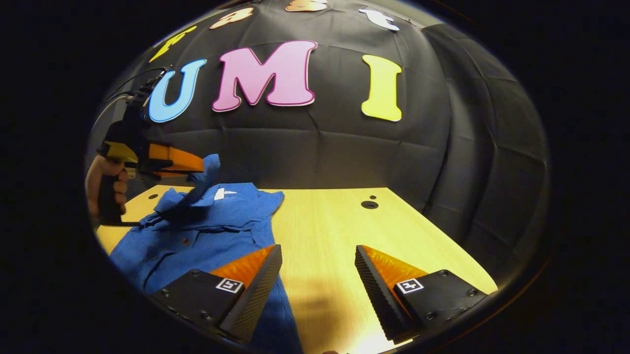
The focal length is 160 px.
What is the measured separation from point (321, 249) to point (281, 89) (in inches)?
19.74

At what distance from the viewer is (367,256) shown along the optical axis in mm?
116

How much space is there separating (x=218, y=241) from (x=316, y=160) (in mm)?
406

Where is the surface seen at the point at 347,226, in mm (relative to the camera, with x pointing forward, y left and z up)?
(344, -70, -117)

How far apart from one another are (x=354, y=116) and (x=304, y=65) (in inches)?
10.28

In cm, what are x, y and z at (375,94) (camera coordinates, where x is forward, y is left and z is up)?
(43.6, -20.0, 33.4)

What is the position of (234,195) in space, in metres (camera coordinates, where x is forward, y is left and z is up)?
(0.497, 0.285, -0.058)

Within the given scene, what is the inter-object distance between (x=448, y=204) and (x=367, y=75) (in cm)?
68.9

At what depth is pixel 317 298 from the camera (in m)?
0.16

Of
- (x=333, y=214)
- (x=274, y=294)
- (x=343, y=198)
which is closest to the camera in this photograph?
(x=274, y=294)

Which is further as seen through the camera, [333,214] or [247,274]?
[333,214]

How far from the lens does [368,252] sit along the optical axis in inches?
4.82

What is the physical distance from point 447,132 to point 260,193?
83.7 cm

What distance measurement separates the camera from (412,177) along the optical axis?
582 mm

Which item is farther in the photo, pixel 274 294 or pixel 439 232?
pixel 439 232

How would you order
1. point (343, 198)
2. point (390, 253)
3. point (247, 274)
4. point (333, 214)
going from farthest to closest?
point (343, 198) → point (333, 214) → point (390, 253) → point (247, 274)

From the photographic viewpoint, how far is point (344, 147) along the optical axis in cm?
51.7

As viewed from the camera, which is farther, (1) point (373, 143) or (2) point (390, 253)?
(1) point (373, 143)

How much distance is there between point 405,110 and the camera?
466mm

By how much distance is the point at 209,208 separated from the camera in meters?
0.37

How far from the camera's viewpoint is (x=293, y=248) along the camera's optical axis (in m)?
0.27

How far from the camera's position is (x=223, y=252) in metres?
0.23

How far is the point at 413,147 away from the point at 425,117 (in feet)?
0.53
